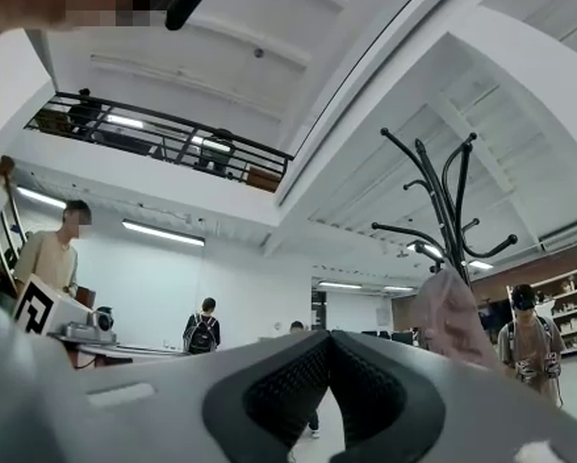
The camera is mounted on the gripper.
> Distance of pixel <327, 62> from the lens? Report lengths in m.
2.94
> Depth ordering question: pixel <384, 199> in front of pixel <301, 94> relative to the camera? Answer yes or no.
Yes
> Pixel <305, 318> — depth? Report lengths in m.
3.40
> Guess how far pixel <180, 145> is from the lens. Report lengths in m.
2.73
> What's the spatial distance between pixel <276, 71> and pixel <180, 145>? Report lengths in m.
2.67
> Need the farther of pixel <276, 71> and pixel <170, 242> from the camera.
pixel <276, 71>
